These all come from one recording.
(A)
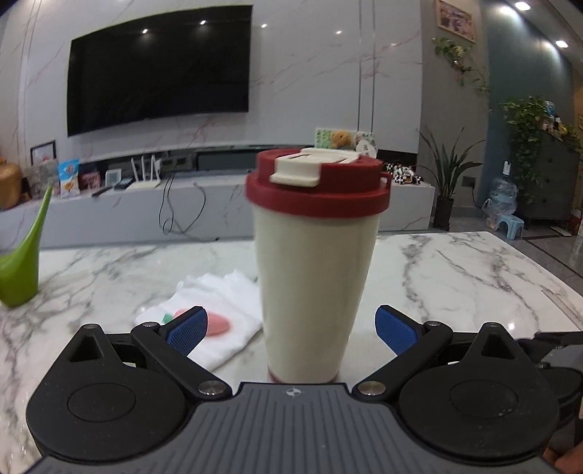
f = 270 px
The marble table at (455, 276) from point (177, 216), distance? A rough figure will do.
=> ~135 cm
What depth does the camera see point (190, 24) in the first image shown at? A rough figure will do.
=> I'd say 108 cm.
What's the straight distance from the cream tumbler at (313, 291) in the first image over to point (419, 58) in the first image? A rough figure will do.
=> approx 204 cm
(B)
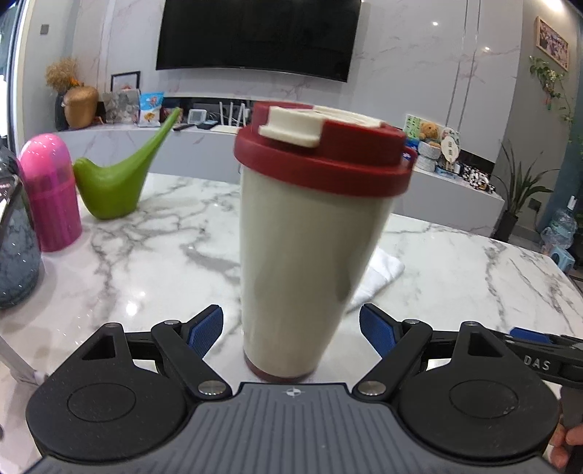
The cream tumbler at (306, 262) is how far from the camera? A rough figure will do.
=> Approximately 12 cm.
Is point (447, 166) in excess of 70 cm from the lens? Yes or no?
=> yes
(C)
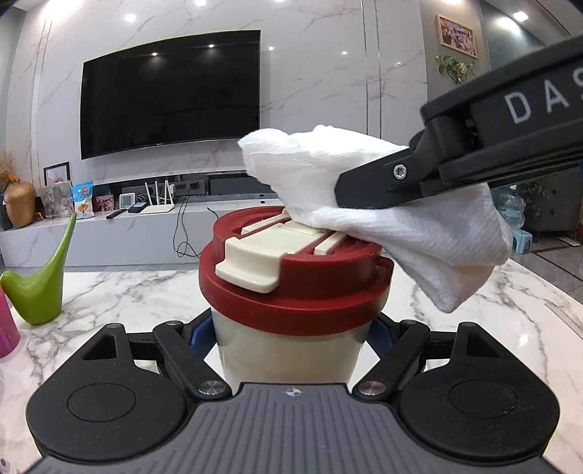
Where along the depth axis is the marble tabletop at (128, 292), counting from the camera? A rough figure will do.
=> Looks like 41 cm.
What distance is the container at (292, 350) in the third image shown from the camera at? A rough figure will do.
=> The depth is 9 cm.
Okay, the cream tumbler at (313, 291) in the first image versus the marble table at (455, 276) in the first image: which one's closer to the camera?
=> the cream tumbler
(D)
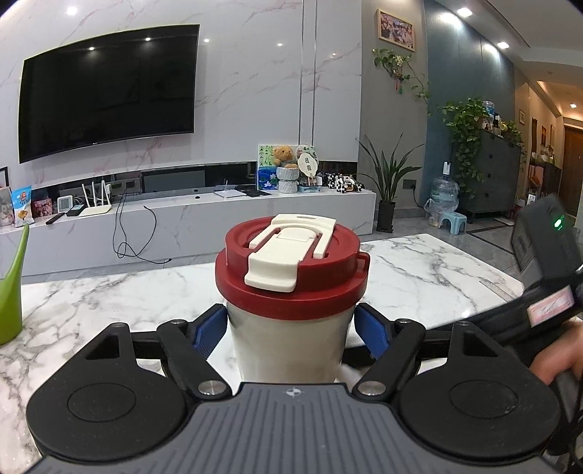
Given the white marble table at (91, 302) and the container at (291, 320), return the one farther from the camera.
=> The white marble table is the more distant one.
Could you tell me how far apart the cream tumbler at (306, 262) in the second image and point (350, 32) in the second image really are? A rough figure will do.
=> About 158 cm apart.
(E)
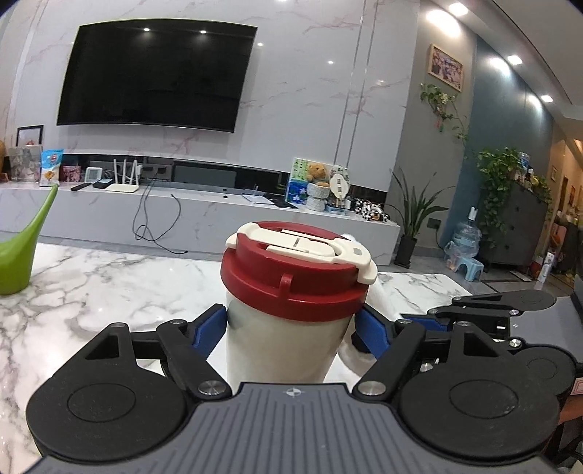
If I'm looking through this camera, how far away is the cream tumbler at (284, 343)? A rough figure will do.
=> The cream tumbler at (284, 343) sits about 11 cm away.
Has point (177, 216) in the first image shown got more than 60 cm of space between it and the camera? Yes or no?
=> yes
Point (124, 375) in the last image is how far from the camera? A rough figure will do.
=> Maybe 6 cm.
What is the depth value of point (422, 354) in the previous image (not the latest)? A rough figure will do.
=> Around 9 cm.
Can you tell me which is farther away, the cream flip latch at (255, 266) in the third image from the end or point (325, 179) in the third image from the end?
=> Point (325, 179) in the third image from the end is more distant.
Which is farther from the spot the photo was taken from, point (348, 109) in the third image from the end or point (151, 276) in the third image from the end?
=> Point (348, 109) in the third image from the end.
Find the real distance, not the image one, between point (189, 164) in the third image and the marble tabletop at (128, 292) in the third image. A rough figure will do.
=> Looks like 131 cm.
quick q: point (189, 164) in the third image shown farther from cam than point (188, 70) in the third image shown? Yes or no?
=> yes
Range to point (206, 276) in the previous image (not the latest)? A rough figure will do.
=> It's roughly 47 cm from the lens.
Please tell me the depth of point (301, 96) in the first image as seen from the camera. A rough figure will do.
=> That's 147 cm.
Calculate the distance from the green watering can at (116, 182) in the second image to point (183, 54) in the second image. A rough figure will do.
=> roughly 148 cm
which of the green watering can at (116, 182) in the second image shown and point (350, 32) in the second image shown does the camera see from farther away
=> Farther: point (350, 32) in the second image shown
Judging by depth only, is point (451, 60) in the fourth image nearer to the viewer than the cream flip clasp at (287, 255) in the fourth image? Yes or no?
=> no
